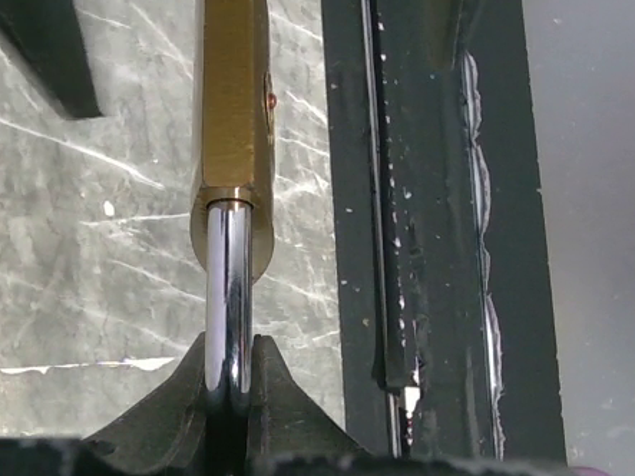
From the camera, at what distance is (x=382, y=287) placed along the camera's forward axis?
0.361 m

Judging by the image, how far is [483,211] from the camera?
38.8 cm

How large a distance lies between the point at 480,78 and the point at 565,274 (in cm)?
14.8

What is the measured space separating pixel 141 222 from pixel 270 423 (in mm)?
242

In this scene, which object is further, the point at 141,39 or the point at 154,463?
the point at 141,39

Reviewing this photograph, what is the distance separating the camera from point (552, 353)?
1.292ft

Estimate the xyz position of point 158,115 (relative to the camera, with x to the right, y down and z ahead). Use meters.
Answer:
(-0.091, -0.070, 0.320)

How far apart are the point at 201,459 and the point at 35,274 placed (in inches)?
9.91

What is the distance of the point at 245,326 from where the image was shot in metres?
0.095

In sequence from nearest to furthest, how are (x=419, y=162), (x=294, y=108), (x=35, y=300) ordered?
(x=35, y=300) < (x=294, y=108) < (x=419, y=162)

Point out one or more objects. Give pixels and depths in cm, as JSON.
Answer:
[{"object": "brass padlock", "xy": [232, 92], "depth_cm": 9.5}, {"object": "table", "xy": [23, 293], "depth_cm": 27.9}]

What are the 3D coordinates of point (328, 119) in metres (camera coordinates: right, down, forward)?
(0.007, -0.075, 0.367)

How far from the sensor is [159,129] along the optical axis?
0.319 meters

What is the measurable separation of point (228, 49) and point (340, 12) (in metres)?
0.306

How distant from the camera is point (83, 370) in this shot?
11.21 inches

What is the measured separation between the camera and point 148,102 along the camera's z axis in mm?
319

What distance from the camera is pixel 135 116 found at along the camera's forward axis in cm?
31.5

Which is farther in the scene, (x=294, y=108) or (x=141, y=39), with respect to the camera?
(x=294, y=108)
